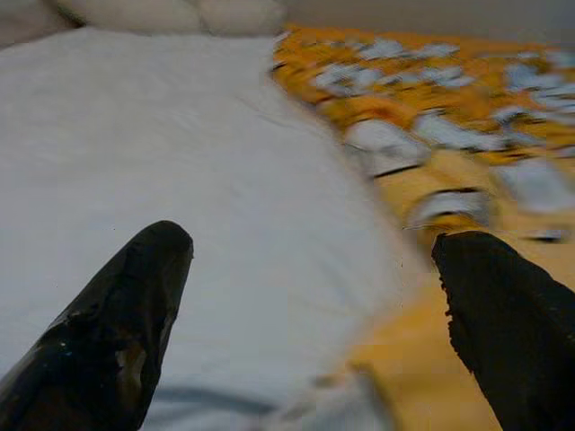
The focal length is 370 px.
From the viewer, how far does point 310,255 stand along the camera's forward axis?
37.5 centimetres

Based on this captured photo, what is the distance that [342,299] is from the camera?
1.088 feet

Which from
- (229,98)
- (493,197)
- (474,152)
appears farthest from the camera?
(229,98)

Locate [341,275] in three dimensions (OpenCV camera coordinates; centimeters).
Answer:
(5.4, 6.0, 35.5)

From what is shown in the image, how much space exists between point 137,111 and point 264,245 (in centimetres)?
42.5

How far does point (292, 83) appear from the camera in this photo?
72.4cm

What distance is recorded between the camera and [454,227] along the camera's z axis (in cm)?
33.8

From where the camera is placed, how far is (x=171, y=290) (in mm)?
85

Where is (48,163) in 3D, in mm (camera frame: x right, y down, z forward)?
(-330, -68, 509)

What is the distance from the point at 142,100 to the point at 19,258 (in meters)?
0.424

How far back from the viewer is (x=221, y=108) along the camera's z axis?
2.222ft

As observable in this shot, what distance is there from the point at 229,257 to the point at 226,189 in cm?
12.3

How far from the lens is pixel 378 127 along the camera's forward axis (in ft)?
1.639

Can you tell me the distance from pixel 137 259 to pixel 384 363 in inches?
8.58

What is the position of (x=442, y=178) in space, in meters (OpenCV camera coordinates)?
(0.168, -0.037, 0.392)

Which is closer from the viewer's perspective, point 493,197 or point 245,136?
point 493,197

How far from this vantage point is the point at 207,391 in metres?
0.274

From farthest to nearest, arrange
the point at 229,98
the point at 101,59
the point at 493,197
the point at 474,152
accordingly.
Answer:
the point at 101,59 > the point at 229,98 > the point at 474,152 > the point at 493,197

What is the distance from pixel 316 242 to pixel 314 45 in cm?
78.7

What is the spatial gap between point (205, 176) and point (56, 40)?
0.856m

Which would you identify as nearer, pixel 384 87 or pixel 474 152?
pixel 474 152

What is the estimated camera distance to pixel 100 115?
643mm
